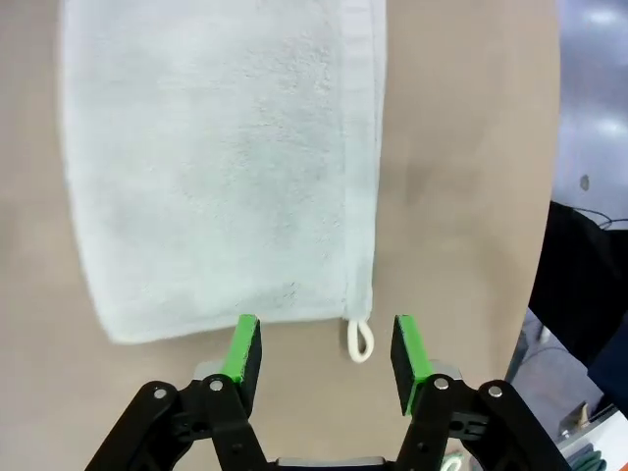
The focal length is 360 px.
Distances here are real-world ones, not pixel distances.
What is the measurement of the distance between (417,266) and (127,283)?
0.183m

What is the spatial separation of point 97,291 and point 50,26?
0.531 feet

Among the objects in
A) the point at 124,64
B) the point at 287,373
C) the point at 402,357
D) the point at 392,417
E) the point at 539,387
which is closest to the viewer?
the point at 402,357

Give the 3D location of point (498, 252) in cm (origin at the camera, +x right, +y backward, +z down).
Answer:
(13.6, -24.0, 0.8)

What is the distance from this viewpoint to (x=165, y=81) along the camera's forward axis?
0.523 feet

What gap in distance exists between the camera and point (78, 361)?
20.1 cm

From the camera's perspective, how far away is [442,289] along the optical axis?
238 mm

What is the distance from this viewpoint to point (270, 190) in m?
0.191

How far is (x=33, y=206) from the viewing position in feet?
0.535

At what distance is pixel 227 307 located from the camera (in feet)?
0.686

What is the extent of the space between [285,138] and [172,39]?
82 mm

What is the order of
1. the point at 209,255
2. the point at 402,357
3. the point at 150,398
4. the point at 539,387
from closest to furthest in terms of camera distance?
the point at 150,398 < the point at 402,357 < the point at 209,255 < the point at 539,387

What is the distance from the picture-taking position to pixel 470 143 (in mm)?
206

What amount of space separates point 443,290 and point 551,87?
0.176 m

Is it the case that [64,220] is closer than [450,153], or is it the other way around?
[64,220]

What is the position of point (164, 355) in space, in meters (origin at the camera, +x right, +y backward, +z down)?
(-0.099, -0.212, 0.074)

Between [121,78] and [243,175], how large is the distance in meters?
0.087

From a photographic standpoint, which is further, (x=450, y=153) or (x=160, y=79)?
(x=450, y=153)

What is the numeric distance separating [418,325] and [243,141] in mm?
172

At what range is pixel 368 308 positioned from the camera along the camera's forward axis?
229 millimetres

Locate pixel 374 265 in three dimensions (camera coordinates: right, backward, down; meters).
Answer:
(0.037, -0.220, 0.014)

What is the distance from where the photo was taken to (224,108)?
0.171 metres

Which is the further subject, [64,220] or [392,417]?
[392,417]
